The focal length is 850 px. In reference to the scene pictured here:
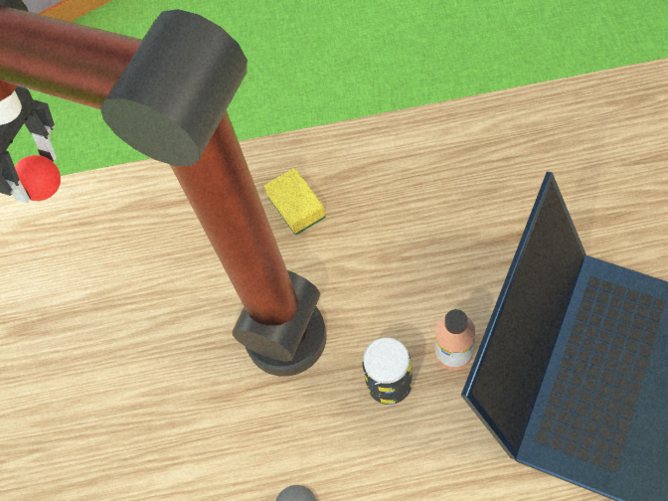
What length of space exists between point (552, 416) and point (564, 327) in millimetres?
132

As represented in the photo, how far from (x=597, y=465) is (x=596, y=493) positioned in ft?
0.117

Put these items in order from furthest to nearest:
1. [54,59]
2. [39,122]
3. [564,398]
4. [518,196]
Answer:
[518,196] > [564,398] > [39,122] > [54,59]

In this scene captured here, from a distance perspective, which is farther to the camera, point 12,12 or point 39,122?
point 39,122

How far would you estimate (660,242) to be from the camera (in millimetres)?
1256

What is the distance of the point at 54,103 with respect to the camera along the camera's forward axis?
229.4cm

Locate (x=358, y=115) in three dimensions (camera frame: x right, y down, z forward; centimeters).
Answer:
(6.3, -34.7, 217.8)

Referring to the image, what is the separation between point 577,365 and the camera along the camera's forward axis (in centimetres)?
116.9

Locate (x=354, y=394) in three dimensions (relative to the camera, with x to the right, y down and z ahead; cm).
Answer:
(2.9, 20.3, 119.6)

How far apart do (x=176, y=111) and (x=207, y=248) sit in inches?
25.99

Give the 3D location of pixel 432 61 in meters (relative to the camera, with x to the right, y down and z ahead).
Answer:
(0.262, -0.502, 2.236)

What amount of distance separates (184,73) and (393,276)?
646 millimetres

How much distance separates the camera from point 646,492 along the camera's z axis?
1.083 m

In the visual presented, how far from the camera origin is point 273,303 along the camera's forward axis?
1.058m

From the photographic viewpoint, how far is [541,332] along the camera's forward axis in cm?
113.7

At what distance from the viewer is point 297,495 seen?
1086 millimetres

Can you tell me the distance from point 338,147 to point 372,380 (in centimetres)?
44.1

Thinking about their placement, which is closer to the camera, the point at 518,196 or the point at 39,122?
the point at 39,122

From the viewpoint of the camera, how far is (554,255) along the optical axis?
1.142 meters

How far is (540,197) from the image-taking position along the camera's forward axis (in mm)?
1087

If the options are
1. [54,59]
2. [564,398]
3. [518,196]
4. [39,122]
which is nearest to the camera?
[54,59]

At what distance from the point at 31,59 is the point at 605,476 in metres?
0.849
